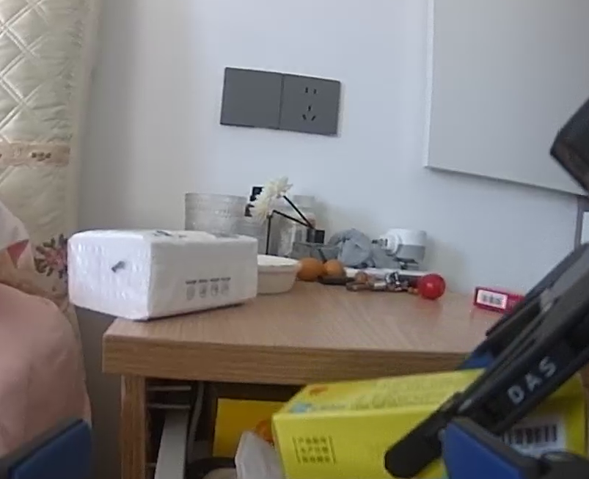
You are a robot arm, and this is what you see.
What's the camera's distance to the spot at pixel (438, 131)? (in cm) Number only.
80.2
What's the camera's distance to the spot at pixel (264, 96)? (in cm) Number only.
76.7
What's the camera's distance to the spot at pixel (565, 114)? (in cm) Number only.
83.8
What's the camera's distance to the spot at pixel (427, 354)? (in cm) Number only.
34.2
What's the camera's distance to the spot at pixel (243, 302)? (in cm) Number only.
46.1
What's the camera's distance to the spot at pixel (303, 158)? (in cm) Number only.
78.5
